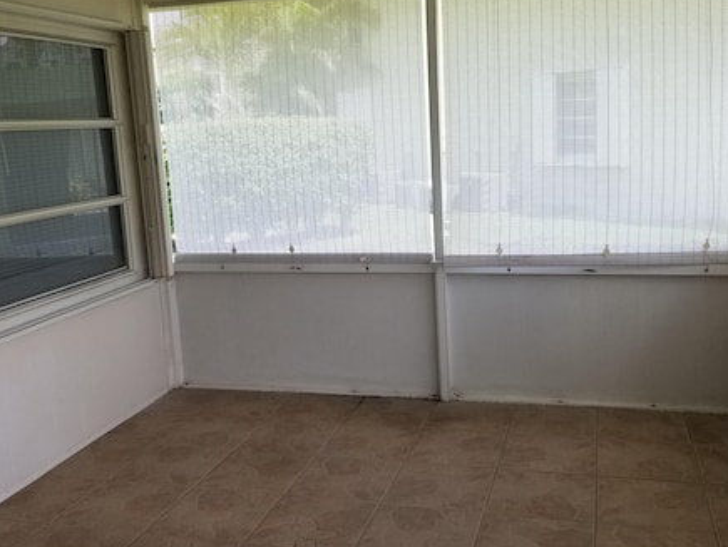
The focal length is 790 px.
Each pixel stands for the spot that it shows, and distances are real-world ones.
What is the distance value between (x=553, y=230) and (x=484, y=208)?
0.36 meters

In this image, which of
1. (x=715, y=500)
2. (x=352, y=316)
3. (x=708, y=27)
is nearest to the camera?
(x=715, y=500)

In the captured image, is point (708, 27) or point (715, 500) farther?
point (708, 27)

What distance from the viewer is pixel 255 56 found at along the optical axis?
4.13 m

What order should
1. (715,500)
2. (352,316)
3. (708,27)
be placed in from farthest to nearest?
(352,316) > (708,27) > (715,500)

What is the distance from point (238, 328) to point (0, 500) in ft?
5.14

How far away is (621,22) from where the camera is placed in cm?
362

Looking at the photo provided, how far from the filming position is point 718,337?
379 cm

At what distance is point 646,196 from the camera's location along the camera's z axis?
3.74 metres

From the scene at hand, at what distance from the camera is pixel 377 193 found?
13.5 feet

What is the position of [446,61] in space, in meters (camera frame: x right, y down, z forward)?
(0.41, -1.05, 3.90)

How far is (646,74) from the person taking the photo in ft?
11.9

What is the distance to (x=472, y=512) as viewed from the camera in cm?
303

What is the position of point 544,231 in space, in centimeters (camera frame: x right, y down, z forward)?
(90, -21, 392)

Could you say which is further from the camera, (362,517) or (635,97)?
(635,97)

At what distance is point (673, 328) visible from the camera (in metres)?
3.84

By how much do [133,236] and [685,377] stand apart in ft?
9.61

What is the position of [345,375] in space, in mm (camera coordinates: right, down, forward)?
(-100, 561, 4385)

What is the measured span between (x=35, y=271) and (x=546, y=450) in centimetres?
241

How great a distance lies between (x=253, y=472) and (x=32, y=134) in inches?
70.4

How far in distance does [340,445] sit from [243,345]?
1.08 meters

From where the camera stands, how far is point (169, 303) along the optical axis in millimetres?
4554

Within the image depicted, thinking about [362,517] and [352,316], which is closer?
[362,517]
